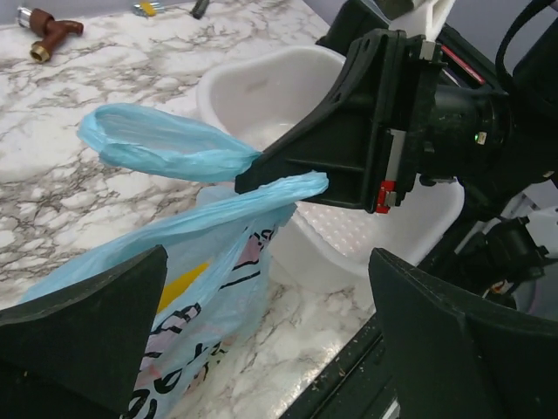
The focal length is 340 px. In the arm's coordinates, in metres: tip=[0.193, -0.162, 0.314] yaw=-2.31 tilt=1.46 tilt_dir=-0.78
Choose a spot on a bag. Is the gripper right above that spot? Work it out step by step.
Bag: at (212, 307)
Spot straight below the gripper: (224, 319)
Error right in the picture ≈ -0.010 m
Error up in the picture ≈ 0.005 m
Picture right, in the arm's axes = (cos(yaw), sin(yaw)) = (cos(-2.31), sin(-2.31)) = (-0.674, -0.739)
Picture up, in the arm's axes = (-sin(yaw), cos(yaw)) = (0.739, -0.674)
Move = error right * picture right + error up * picture up = -0.010 * (-0.674, -0.739) + 0.005 * (0.739, -0.674) = (0.010, 0.004) m
New position = tip + move = (0.193, -0.162) + (0.010, 0.004) = (0.203, -0.158) m
Length of the move = sqrt(0.010^2 + 0.004^2) = 0.011 m
Lined up (within 0.02 m)? 0.011 < 0.02, so yes
